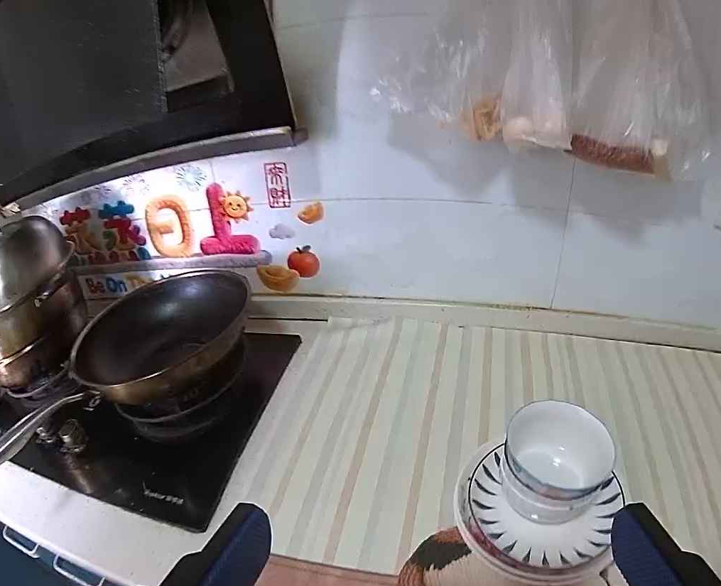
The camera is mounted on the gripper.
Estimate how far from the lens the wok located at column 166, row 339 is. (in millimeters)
680 millimeters

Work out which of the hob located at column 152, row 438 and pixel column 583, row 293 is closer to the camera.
the hob located at column 152, row 438

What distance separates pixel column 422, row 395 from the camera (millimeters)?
620 millimeters

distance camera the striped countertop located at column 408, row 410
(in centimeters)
59.7 centimeters

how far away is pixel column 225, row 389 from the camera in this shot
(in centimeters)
59.9 centimeters

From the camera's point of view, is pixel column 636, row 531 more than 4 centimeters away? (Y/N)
Y

